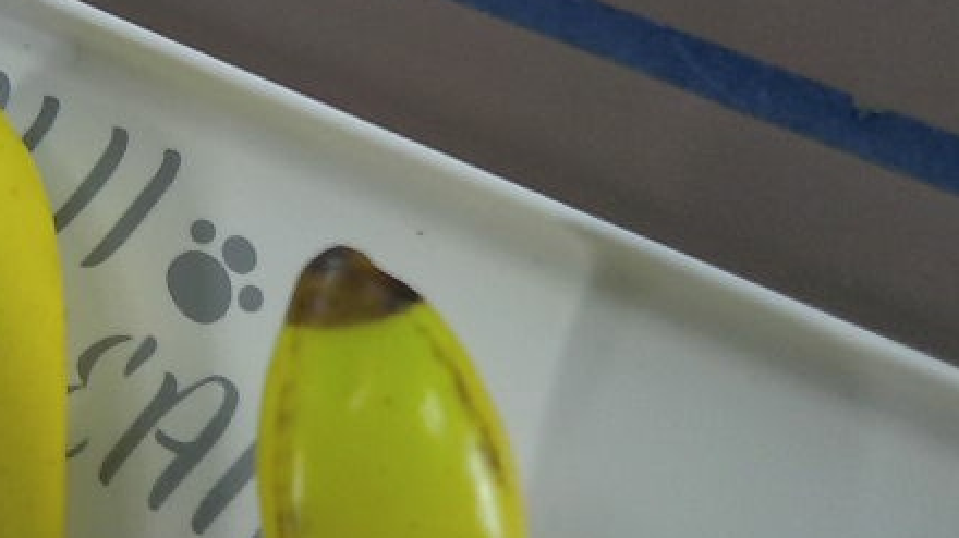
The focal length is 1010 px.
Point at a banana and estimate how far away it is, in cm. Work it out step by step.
Pixel: (391, 506)
Edges: (257, 467), (512, 454)
Size in the image = √((512 - 257)² + (467 - 454)²) = 255 px
Actual size ≈ 3.4 cm
Depth = focal length × actual size / size in the image = 1010 × 3.4 / 255 = 13.5 cm
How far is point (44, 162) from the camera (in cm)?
20.5
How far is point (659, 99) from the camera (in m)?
0.184
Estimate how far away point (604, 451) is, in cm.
17.8
